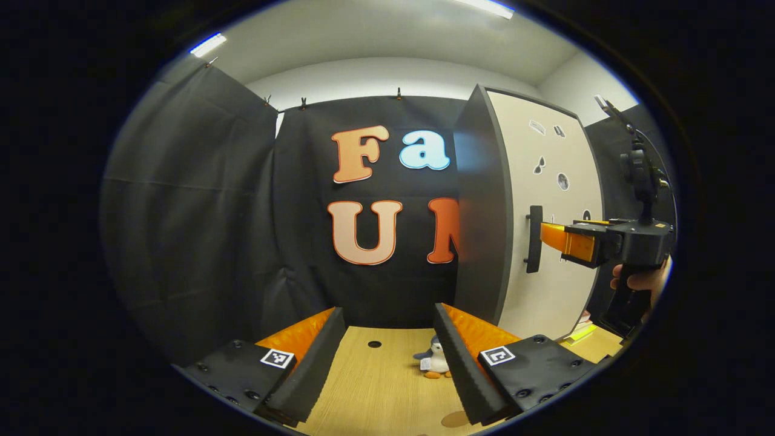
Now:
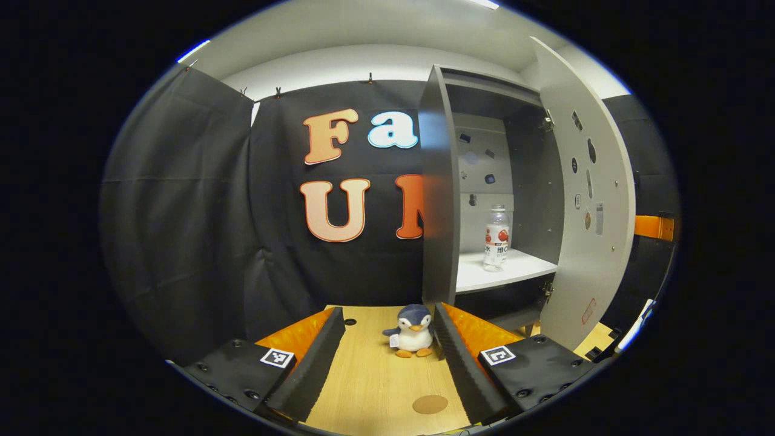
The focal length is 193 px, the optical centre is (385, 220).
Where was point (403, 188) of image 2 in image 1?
[436, 211]
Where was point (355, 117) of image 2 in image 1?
[385, 135]
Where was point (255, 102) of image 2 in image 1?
[280, 112]
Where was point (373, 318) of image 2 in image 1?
[399, 341]
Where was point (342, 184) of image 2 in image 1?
[373, 206]
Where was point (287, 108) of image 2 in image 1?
[314, 121]
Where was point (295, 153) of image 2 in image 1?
[322, 169]
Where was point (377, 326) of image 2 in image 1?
[403, 348]
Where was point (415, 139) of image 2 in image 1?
[448, 161]
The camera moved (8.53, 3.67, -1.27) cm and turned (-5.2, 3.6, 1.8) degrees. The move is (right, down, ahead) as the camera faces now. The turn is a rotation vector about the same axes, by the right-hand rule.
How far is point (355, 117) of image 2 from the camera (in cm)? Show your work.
Same point in image 1: (385, 135)
Lens distortion: too large to triangulate
Depth by eye ≈ 83.7 cm
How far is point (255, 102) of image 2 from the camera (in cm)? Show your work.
Same point in image 1: (280, 112)
Lens distortion: too large to triangulate
Depth by eye ≈ 76.1 cm
